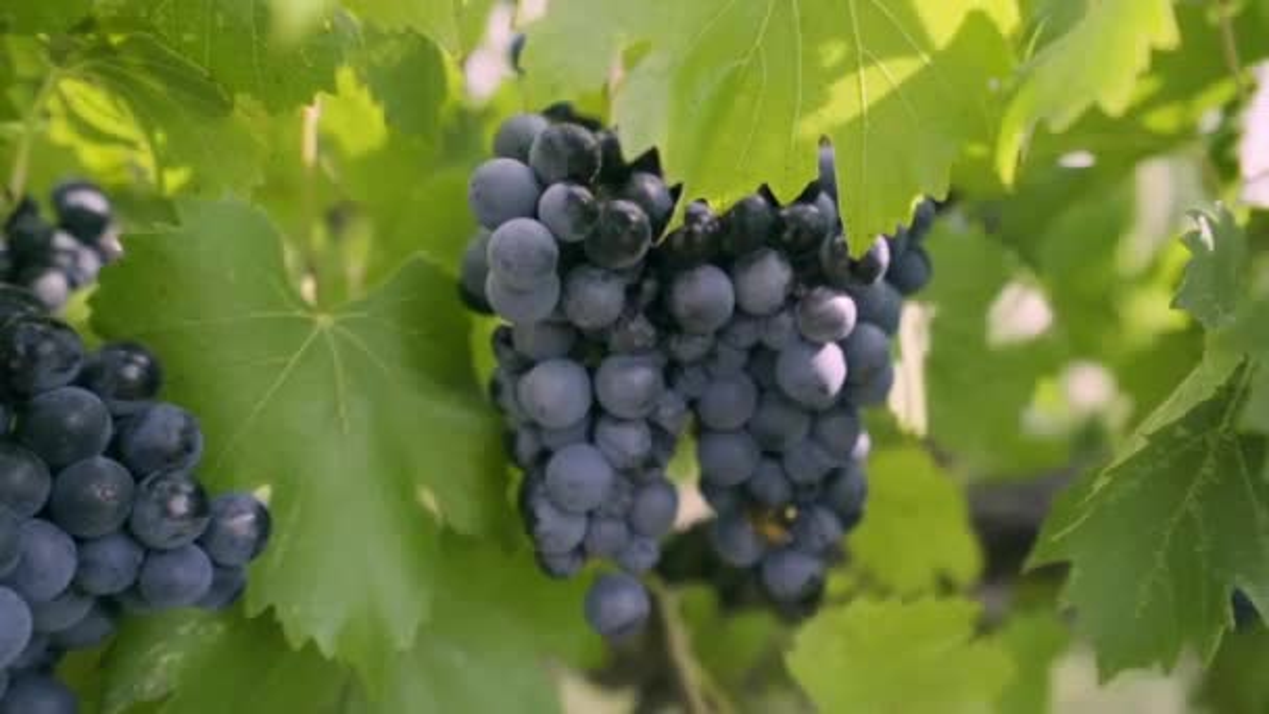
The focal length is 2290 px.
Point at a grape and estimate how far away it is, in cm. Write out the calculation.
Position in the image: (90, 497)
Endpoints: (53, 520), (130, 474)
Size in pixels = sqrt((130 - 53)**2 + (520 - 474)**2) = 90 px
Physical size ~ 1.9 cm
Distance = focal length * physical size / size in pixels = 2290 * 1.9 / 90 = 48.3 cm
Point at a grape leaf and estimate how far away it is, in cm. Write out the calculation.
Position in the image: (318, 418)
Endpoints: (180, 209), (431, 598)
Size in pixels = sqrt((431 - 180)**2 + (598 - 209)**2) = 463 px
Physical size ~ 10.9 cm
Distance = focal length * physical size / size in pixels = 2290 * 10.9 / 463 = 53.9 cm
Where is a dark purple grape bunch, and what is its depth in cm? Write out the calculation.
Position in the image: (579, 347)
Endpoints: (549, 113), (616, 635)
Size in pixels = sqrt((616 - 549)**2 + (635 - 113)**2) = 526 px
Physical size ~ 12.1 cm
Distance = focal length * physical size / size in pixels = 2290 * 12.1 / 526 = 52.7 cm
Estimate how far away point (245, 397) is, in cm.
53.7
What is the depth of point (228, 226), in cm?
55.0
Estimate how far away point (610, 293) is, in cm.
51.4
